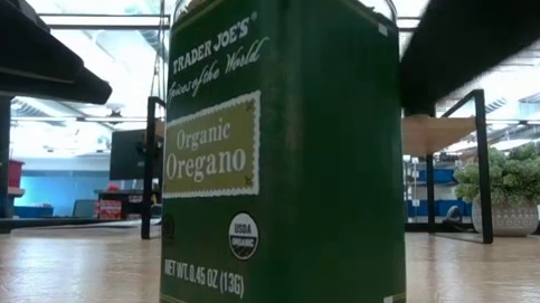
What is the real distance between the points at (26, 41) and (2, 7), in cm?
1.4
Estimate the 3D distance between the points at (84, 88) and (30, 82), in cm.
2.8
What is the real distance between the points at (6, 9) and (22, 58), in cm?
1.9
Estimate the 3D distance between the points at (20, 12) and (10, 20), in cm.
0.5
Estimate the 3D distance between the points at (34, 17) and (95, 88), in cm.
6.4
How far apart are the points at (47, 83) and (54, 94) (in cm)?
0.7
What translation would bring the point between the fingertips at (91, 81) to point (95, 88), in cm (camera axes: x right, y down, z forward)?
-0.9, -0.1, 2.1
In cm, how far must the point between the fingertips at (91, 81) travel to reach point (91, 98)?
2.3
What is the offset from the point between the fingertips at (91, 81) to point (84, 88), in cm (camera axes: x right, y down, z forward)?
-1.4, -0.1, 2.0
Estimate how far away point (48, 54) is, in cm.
14.9
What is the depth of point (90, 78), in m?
0.20
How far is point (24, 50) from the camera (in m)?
0.14
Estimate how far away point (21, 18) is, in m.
0.14
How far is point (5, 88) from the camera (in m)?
0.19
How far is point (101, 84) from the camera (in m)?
0.20
